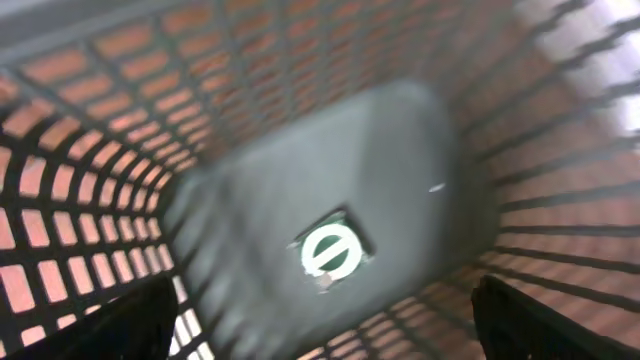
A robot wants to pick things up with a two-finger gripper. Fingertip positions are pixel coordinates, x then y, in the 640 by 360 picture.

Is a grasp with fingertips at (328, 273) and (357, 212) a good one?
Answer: No

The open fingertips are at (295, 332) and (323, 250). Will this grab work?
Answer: No

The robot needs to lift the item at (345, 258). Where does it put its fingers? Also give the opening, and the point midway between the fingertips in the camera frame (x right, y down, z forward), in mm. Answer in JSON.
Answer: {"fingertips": [[315, 291], [342, 213]], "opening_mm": 90, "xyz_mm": [8, 78, 359]}

